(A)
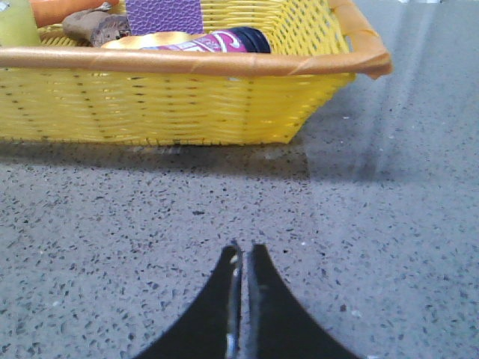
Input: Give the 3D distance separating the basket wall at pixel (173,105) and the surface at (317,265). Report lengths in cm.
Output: 11
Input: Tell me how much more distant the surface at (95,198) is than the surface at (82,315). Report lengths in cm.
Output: 5
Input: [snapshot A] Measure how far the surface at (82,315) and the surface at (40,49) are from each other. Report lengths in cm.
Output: 11
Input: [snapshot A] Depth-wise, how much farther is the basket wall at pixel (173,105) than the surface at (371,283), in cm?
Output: 3
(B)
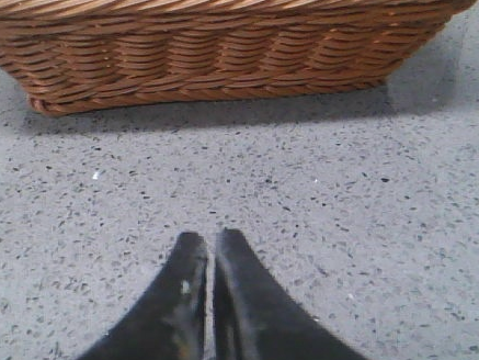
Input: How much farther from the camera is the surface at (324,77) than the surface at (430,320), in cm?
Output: 8
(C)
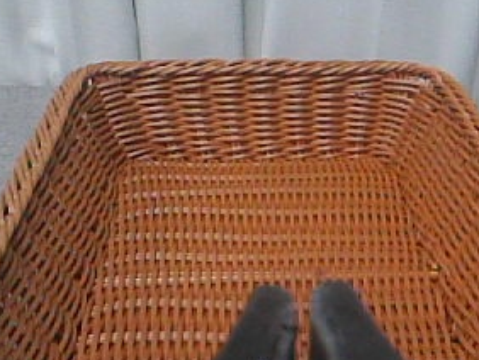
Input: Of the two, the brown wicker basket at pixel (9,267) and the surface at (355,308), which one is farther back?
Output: brown wicker basket at pixel (9,267)
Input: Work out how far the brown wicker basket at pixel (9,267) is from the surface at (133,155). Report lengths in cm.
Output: 19
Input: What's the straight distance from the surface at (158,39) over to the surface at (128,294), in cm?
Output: 30
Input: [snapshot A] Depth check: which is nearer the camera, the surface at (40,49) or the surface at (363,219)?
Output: surface at (40,49)
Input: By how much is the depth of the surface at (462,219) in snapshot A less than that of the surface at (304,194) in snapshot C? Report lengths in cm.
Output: 30
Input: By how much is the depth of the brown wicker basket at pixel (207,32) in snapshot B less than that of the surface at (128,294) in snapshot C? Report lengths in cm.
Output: 19
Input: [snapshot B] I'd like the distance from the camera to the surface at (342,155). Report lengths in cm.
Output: 23
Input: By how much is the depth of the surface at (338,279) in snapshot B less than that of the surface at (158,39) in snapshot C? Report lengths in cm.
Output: 47
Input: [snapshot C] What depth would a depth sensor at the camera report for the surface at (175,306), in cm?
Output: 39
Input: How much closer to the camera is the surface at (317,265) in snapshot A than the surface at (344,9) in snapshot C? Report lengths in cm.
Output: 46
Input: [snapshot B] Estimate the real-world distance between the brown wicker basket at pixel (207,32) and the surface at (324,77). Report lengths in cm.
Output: 7
